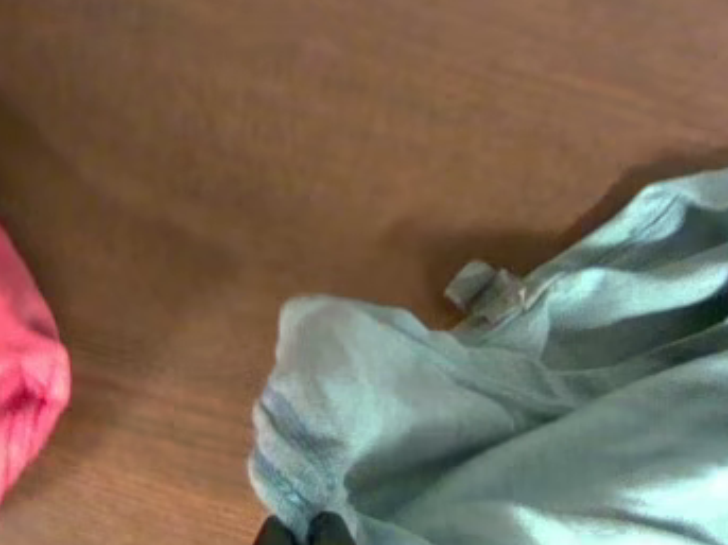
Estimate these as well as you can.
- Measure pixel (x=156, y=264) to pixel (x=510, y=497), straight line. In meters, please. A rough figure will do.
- roughly 0.15 meters
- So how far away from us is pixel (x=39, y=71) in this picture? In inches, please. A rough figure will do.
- roughly 11 inches
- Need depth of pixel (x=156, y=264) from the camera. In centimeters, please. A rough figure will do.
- roughly 26 centimeters
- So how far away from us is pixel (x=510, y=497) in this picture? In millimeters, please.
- roughly 209 millimeters
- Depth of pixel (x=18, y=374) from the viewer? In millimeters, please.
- roughly 205 millimeters
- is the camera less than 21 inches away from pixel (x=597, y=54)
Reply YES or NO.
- YES
